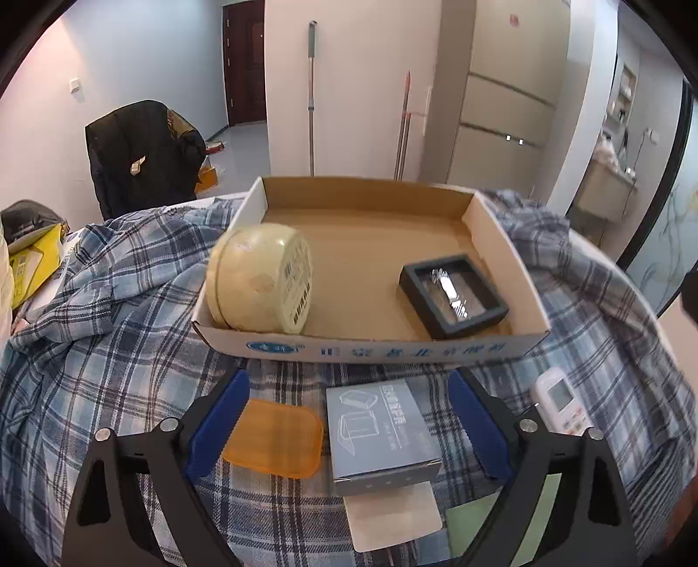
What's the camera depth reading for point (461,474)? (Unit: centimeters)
As far as I can tell, point (461,474) is 12.5 cm from the camera.
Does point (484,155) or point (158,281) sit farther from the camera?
From the camera's viewpoint, the farther of point (484,155) and point (158,281) is point (484,155).
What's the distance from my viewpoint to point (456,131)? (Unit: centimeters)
The distance from the camera to point (456,131) is 97.1 cm.
